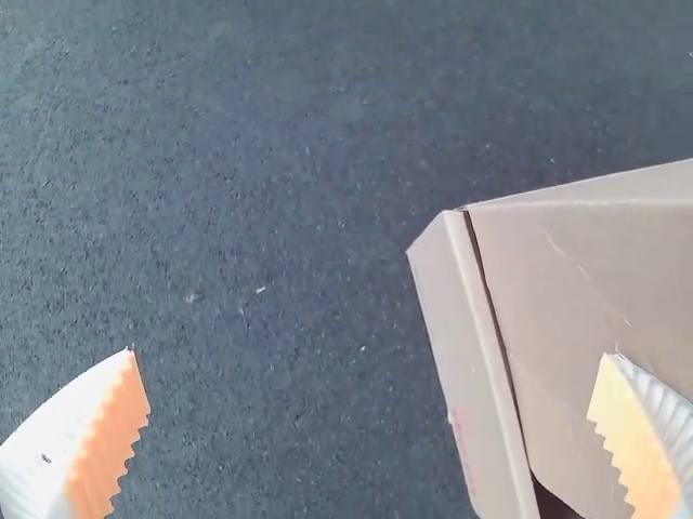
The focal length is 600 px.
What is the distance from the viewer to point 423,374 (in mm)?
263

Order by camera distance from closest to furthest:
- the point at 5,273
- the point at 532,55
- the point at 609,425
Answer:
1. the point at 609,425
2. the point at 5,273
3. the point at 532,55

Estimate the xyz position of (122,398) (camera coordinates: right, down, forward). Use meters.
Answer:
(-0.053, 0.027, 0.113)

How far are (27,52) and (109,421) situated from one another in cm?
27.0

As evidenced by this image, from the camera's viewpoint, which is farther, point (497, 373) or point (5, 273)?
point (5, 273)

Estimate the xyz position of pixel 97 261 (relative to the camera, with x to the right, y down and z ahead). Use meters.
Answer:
(-0.130, -0.004, 0.256)

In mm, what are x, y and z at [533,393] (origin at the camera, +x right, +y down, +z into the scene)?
(47, 36, 166)

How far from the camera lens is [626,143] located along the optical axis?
0.290m

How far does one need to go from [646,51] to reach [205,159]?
0.259 m

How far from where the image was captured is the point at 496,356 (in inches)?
7.06

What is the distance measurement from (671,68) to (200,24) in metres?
0.274

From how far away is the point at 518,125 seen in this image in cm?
28.4

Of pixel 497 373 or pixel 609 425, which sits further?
pixel 497 373

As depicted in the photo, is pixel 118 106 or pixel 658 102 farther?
pixel 658 102

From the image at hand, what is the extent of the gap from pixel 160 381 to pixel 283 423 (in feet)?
0.194

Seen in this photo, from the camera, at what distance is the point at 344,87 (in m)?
0.279

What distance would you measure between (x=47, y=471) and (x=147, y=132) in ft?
0.713

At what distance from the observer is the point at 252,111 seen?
10.74 inches

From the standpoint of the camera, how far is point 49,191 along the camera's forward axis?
258mm

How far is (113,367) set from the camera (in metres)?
0.116

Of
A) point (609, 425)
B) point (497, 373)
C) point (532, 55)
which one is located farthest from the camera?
point (532, 55)

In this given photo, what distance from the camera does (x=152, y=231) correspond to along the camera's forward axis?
10.25 inches

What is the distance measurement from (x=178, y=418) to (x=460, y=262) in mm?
150
